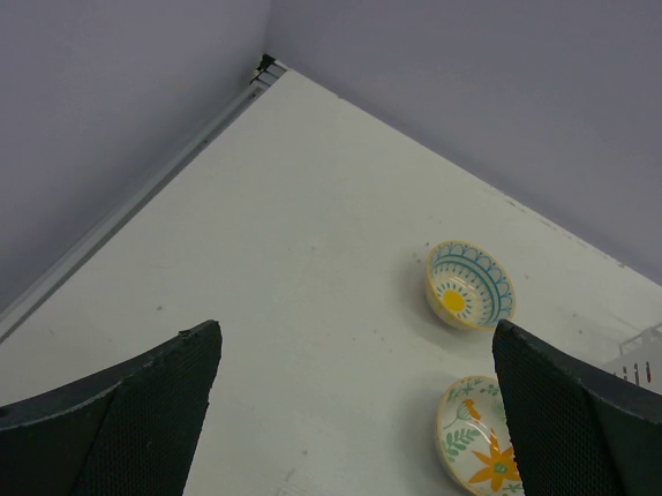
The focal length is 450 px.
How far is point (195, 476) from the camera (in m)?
0.362
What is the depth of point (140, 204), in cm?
49.7
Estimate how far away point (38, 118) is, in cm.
35.4
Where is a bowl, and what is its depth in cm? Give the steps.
Location: (469, 293)
Opposite edges: (471, 245), (471, 328)
Size in pixels = 328 − 245 = 83 px
Physical size ≈ 10.5 cm
Depth = focal length × physical size / size in pixels = 450 × 10.5 / 83 = 56.9 cm
